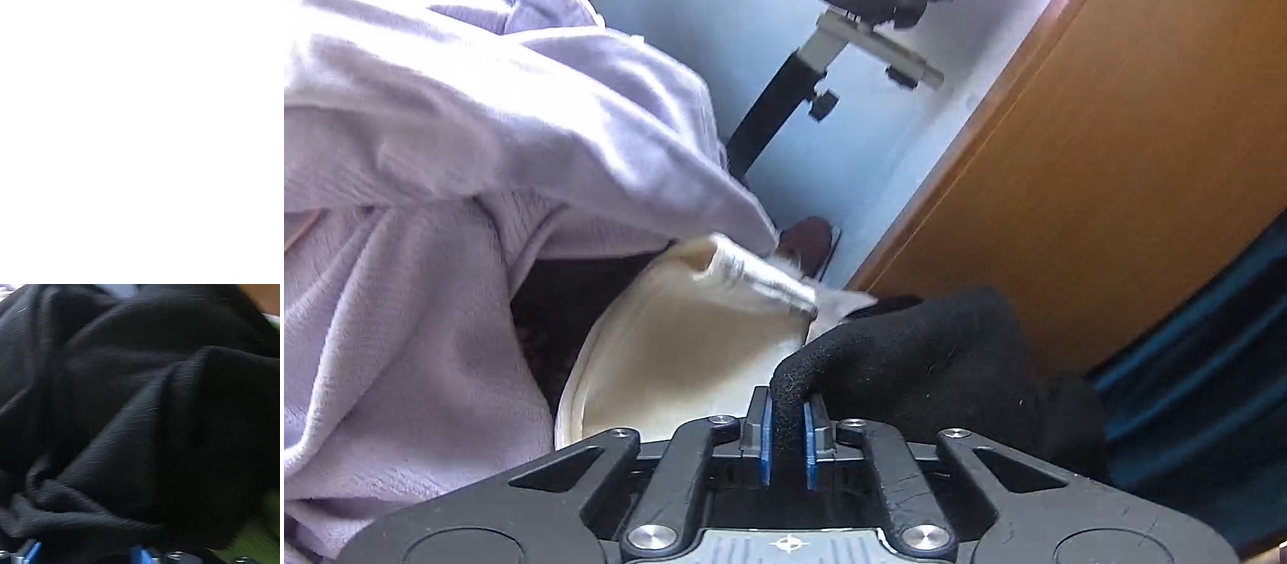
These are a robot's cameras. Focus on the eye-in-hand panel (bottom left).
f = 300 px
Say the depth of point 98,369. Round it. I'd say 5 inches.
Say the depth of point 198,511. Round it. I'd say 5 inches.
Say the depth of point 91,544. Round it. I'd say 4 inches.
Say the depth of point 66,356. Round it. I'd say 5 inches.
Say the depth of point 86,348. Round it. I'd say 5 inches.
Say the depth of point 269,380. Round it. I'd say 5 inches.
